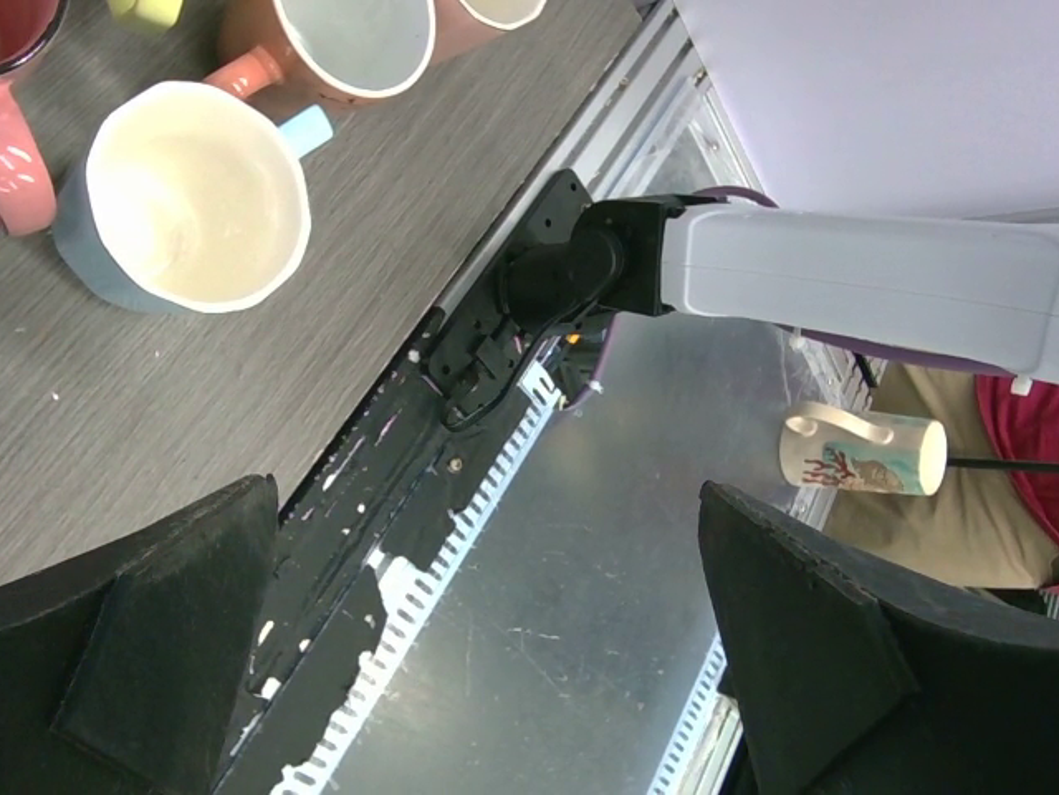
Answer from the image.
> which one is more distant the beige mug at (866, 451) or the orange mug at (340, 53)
The beige mug is the more distant one.
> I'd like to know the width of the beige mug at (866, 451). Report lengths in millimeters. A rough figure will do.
About 80 mm across.
